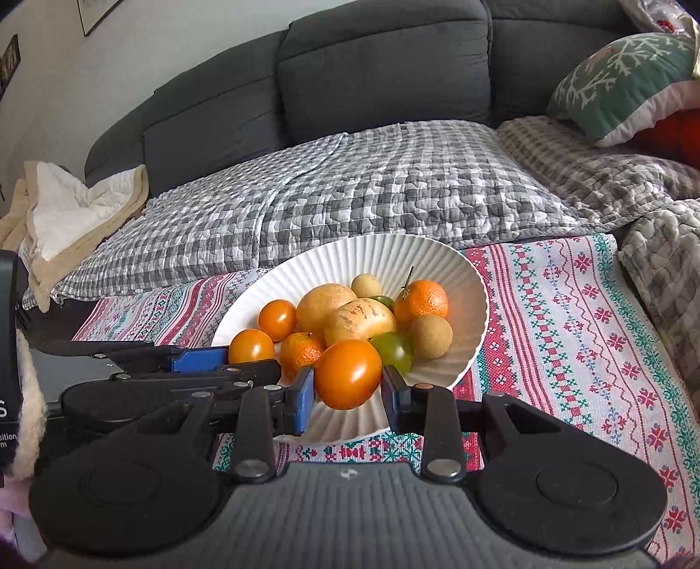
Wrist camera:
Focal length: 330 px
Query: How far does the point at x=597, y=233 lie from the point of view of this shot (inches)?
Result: 9.3 in
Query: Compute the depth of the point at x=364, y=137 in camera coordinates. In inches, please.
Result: 27.0 in
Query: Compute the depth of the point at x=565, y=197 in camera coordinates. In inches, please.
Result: 12.1 in
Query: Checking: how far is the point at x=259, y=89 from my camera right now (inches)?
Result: 31.7 in
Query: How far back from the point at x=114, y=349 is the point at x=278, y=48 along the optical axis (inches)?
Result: 24.1 in
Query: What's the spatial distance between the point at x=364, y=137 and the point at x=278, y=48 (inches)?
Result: 19.1 in
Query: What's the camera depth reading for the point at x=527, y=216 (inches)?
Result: 10.8 in
